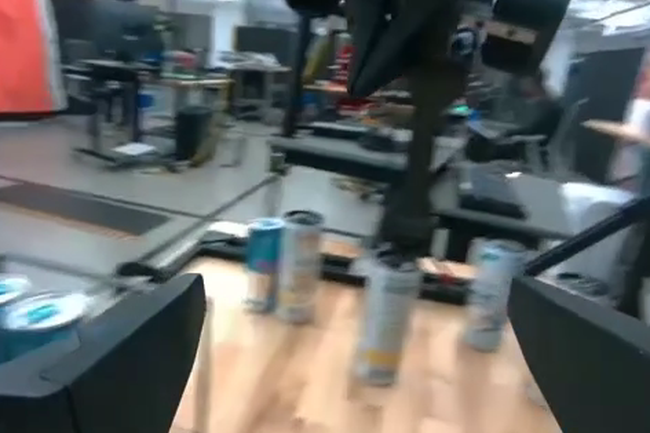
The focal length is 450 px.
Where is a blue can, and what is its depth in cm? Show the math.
Position in the image: (266, 228)
Opposite edges: (258, 312), (267, 217)
Apparent size = sqrt((267 - 258)^2 + (312 - 217)^2) = 95 px
Actual size ≈ 14.2 cm
Distance = focal length * actual size / apparent size = 450 * 14.2 / 95 = 67.3 cm
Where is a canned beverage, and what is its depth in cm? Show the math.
Position in the image: (303, 221)
Opposite edges: (294, 323), (305, 211)
Apparent size = sqrt((305 - 294)^2 + (323 - 211)^2) = 113 px
Actual size ≈ 16.3 cm
Distance = focal length * actual size / apparent size = 450 * 16.3 / 113 = 64.9 cm
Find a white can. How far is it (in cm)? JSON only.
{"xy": [501, 255], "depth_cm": 58.1}
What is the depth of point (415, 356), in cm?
59.9
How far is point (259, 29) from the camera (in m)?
5.126
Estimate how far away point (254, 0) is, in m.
4.954
